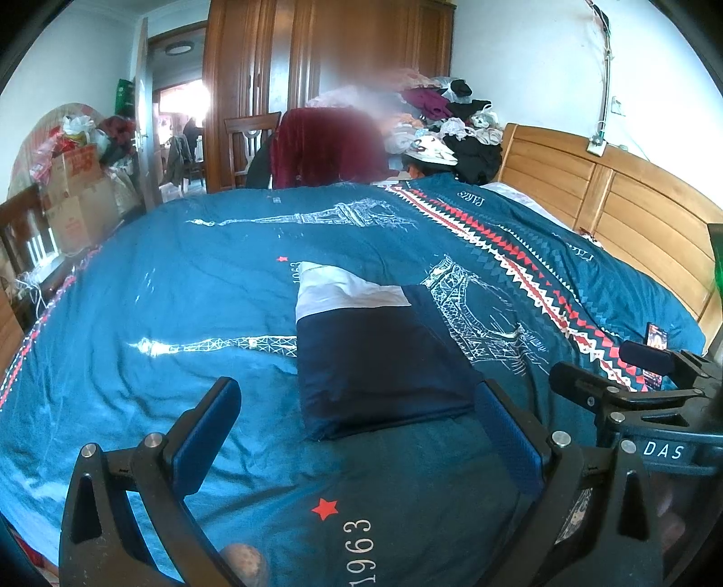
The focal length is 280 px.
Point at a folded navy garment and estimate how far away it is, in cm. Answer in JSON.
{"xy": [375, 357], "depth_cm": 41.7}
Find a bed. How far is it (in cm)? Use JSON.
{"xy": [136, 294], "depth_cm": 49.9}
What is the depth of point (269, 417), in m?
0.344
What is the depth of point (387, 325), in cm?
46.9
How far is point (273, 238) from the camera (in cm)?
76.5
